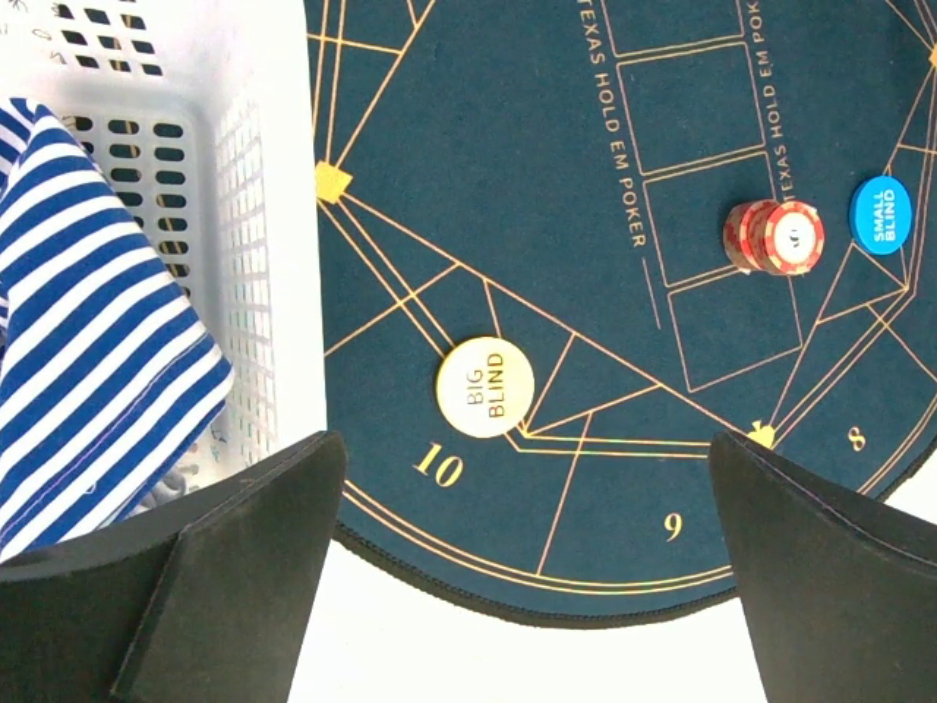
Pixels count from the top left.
Relative to the gripper, how far over to the left or right is the white basket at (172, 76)?
=> 142 millimetres to the left
Is the yellow round BIG BLIND button found on the right side of the jaws from the camera's view?
=> no
